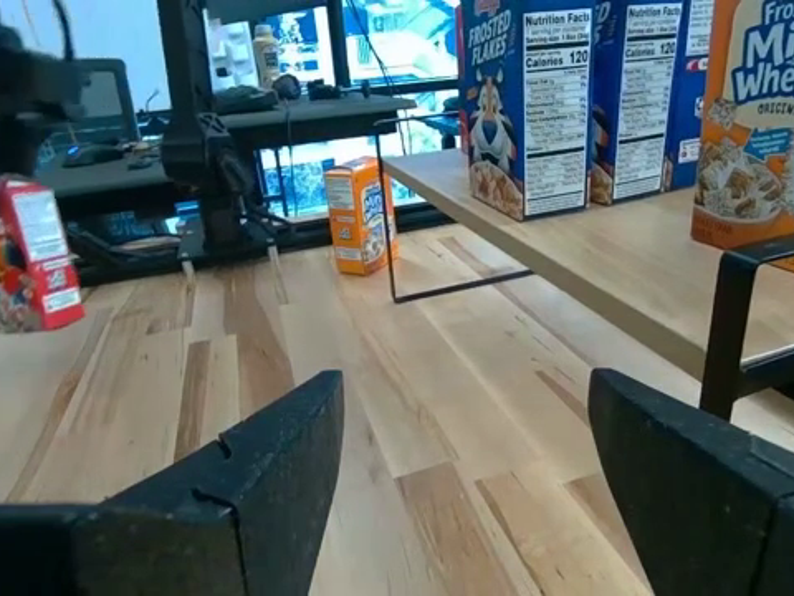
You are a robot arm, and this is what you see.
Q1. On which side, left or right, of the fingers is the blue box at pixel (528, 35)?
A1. That's right.

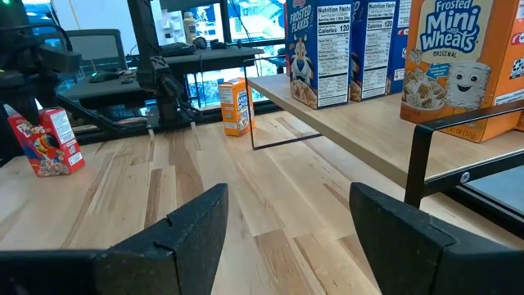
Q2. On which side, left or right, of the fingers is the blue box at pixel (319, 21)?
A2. That's right.

